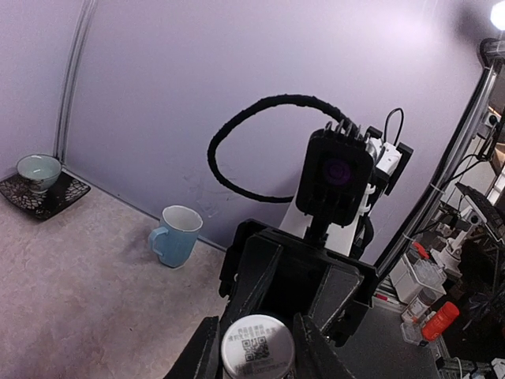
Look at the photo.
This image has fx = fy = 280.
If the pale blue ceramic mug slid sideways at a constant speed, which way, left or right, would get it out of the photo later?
Right

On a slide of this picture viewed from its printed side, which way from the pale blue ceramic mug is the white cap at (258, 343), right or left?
Right

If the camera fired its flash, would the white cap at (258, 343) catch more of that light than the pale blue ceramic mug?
Yes

